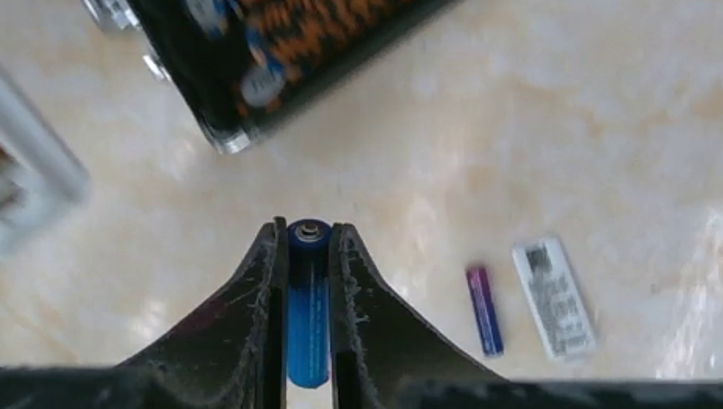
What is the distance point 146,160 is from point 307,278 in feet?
0.916

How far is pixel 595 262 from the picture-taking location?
335 mm

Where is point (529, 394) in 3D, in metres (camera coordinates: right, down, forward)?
(0.008, 0.009, 0.035)

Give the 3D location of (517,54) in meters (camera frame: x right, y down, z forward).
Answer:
(0.077, -0.075, 0.335)

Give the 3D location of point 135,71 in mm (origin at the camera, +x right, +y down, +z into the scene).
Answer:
(-131, -77, 381)

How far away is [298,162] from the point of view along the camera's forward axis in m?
0.364

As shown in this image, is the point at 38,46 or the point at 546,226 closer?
the point at 546,226

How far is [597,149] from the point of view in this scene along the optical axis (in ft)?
1.085

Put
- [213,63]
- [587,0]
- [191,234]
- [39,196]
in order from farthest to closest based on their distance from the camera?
[191,234], [213,63], [587,0], [39,196]

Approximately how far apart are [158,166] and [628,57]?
25.5 centimetres

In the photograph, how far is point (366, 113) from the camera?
13.93 inches

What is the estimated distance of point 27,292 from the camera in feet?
1.339

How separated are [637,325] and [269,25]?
226 millimetres

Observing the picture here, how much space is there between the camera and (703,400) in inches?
1.38

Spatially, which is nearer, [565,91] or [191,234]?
[565,91]

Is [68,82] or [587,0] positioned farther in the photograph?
[68,82]

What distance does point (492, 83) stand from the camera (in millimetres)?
339

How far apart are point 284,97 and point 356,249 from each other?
0.216m

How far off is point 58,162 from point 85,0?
0.618 feet

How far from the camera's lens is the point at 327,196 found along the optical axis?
0.362 metres

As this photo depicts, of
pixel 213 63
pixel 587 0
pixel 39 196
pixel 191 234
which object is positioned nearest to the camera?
pixel 39 196

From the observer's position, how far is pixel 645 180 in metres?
0.327

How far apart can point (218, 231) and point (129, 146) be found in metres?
0.074
